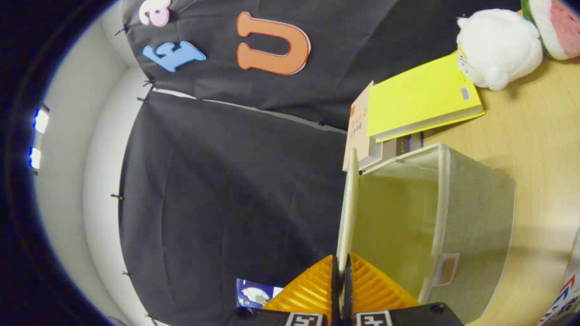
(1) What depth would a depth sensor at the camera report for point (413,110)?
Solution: approx. 13.7 inches
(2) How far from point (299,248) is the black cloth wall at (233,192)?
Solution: approx. 17.1 inches
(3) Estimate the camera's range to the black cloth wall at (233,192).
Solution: approx. 37.6 inches
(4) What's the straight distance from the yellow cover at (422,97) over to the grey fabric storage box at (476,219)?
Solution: approx. 12.5 inches
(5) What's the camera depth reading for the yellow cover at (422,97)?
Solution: approx. 13.2 inches
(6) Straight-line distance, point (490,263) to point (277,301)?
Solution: approx. 9.2 inches
